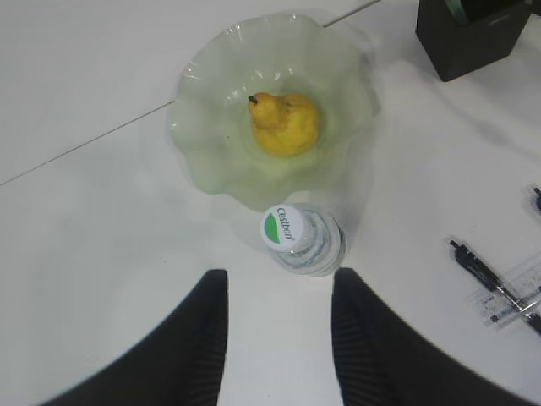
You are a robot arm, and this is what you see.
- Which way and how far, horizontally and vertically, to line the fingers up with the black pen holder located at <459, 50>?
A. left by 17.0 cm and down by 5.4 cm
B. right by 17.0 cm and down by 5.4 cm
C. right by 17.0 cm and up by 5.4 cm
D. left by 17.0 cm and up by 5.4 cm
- C.
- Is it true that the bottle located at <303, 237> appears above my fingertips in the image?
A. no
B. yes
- B.
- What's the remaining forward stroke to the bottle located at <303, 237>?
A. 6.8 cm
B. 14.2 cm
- B.
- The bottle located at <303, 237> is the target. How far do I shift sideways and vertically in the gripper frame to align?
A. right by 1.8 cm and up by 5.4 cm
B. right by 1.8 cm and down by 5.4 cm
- B.
